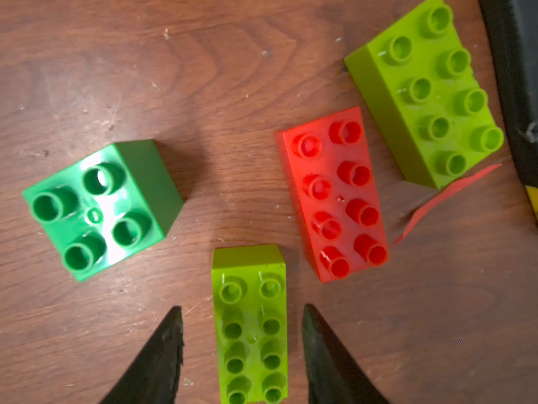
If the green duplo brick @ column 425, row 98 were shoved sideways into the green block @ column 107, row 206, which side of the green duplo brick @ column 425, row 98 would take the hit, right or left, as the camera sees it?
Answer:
Left.
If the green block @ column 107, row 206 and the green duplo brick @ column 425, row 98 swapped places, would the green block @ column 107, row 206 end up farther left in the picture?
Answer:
No.
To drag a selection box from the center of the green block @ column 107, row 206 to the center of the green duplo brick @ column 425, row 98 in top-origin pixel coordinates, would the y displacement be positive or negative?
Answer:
Negative.
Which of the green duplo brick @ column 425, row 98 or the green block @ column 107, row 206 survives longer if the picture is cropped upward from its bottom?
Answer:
The green duplo brick.
